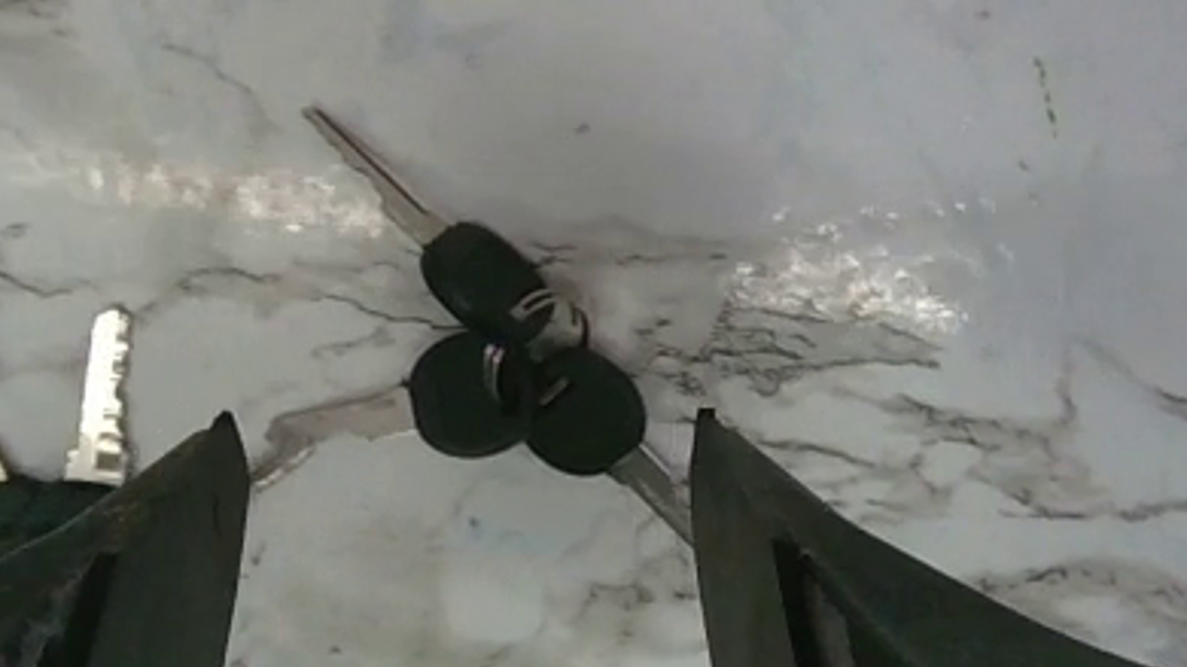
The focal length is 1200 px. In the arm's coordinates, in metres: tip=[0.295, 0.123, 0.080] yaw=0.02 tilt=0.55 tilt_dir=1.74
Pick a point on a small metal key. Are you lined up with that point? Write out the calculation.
Small metal key: pixel (1, 513)
Where the gripper would land: (509, 292)
Gap right in the picture: about -0.101 m
Gap up in the picture: about -0.048 m
Picture right, in the arm's axes = (cos(yaw), sin(yaw)) = (cos(0.02), sin(0.02)) = (1.000, 0.020)
Picture up, in the arm's axes = (-sin(yaw), cos(yaw)) = (-0.020, 1.000)
Move = gap right * picture right + gap up * picture up = -0.101 * (1.000, 0.020) + (-0.048) * (-0.020, 1.000) = (-0.100, -0.050) m
Target = tip + move = (0.295, 0.123) + (-0.100, -0.050) = (0.195, 0.073) m
Distance to move = sqrt((-0.100)^2 + (-0.050)^2) = 0.112 m
Lined up (within 0.02 m)? 0.112 >= 0.02, so no
